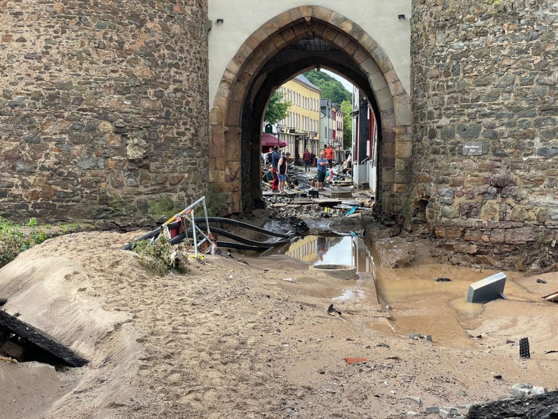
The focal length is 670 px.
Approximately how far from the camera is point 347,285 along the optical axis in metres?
8.91

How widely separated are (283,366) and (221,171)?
8.81m

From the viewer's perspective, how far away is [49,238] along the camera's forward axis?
29.4ft

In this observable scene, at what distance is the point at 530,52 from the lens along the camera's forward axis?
370 inches

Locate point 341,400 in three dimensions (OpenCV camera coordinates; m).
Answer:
(0.37, 1.14, 4.00)

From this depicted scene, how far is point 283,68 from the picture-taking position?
55.4 feet

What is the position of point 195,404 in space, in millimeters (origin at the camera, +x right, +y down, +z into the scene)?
(-475, 1113, 3832)

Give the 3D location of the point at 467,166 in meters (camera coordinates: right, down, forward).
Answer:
(2.81, -0.64, 9.99)

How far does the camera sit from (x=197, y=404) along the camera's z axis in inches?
151

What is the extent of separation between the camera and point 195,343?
4800 millimetres

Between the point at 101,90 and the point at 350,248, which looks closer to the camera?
the point at 101,90

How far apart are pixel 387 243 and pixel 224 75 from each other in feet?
15.0

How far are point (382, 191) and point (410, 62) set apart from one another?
9.16 feet

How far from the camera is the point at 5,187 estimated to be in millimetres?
10365

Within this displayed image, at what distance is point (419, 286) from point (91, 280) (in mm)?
4684

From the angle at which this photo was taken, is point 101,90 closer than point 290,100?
Yes

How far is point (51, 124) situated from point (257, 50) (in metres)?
4.57

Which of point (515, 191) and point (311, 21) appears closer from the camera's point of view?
point (515, 191)

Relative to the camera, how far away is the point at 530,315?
694cm

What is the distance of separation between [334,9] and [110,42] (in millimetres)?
4438

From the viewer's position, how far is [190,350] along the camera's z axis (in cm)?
465

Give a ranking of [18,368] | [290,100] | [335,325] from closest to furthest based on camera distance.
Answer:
[18,368], [335,325], [290,100]

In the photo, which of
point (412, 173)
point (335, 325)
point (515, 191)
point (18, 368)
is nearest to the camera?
point (18, 368)
